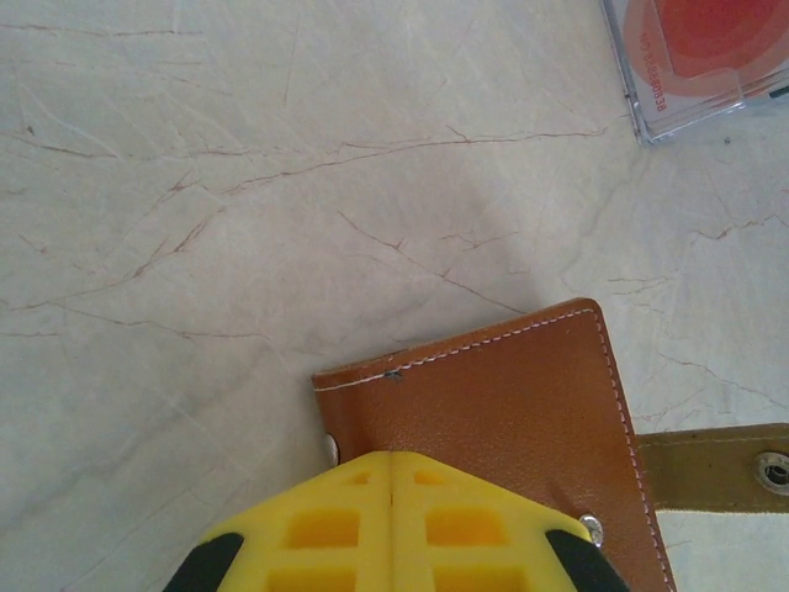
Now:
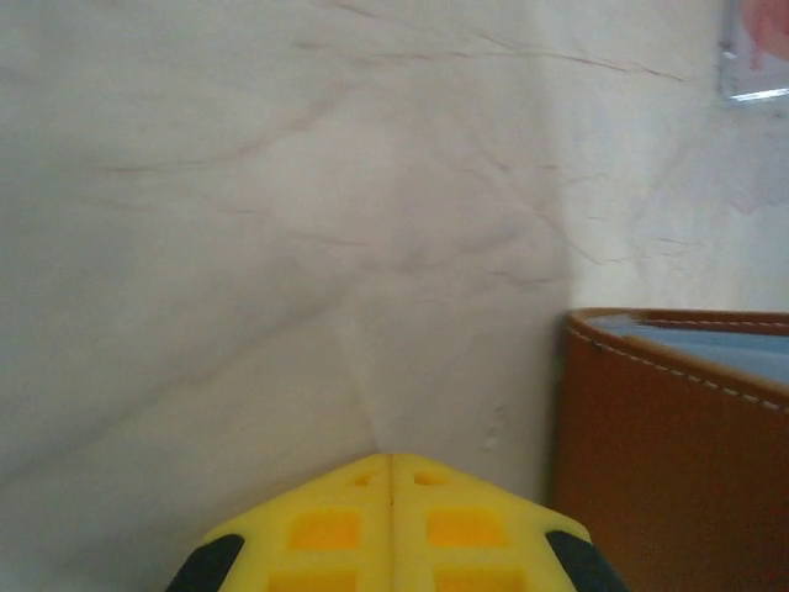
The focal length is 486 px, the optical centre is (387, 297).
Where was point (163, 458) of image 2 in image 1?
[74, 544]
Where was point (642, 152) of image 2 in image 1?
[558, 204]
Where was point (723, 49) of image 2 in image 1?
[629, 100]
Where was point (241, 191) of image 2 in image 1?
[130, 308]
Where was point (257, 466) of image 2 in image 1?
[170, 547]
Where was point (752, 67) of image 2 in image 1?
[660, 108]
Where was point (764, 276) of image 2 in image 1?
[770, 297]
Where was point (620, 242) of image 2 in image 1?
[554, 290]
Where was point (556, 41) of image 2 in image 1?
[429, 132]
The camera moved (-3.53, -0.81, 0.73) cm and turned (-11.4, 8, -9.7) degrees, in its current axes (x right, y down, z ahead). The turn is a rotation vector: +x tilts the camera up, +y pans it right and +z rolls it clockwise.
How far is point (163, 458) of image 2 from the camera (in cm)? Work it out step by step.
Same point in image 1: (74, 544)
Lens distortion: small
Corrected for the turn = (74, 544) rotated by (11.4, -8, 9.7) degrees = (-37, 390)
Disparity in x = -37 - 163 = -200 px
Pixels from centre = -37 - 387 = -424 px
Depth = (focal length * move right - pixels from centre * move ahead) / disparity = (486 * (-3.53) - (-424) * 0.73) / (-200) = (-1715.58 - (-309.52)) / (-200) = -1406.06 / (-200) = 7.0 cm
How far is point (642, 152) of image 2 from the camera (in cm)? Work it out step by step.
Same point in image 1: (558, 204)
Lens distortion: small
Corrected for the turn = (558, 204) rotated by (11.4, -8, 9.7) degrees = (513, 131)
Disparity in x = 513 - 642 = -129 px
Pixels from centre = 513 - 387 = 126 px
Depth = (focal length * move right - pixels from centre * move ahead) / disparity = (486 * (-3.53) - 126 * 0.73) / (-129) = (-1715.58 - 91.98) / (-129) = -1807.56 / (-129) = 14.0 cm
